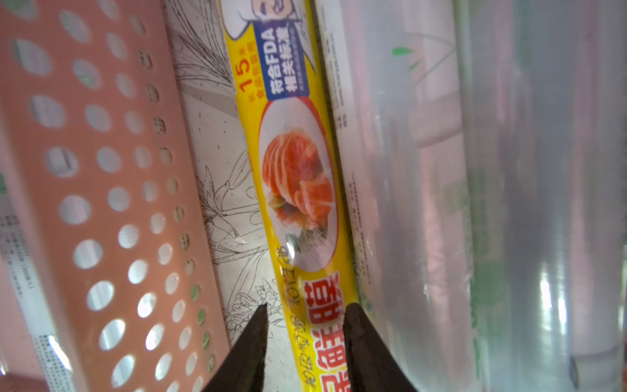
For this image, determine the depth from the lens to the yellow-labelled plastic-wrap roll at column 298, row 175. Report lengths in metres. roughly 0.091 m
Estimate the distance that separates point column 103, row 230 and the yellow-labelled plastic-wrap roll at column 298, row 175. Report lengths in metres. roughly 0.074 m
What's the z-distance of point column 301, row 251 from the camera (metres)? roughly 0.095 m
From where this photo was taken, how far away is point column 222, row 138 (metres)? roughly 0.132 m
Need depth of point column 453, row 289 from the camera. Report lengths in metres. roughly 0.084 m
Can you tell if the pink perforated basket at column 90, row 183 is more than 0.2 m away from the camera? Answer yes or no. no
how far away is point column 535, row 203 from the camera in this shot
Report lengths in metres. roughly 0.075 m
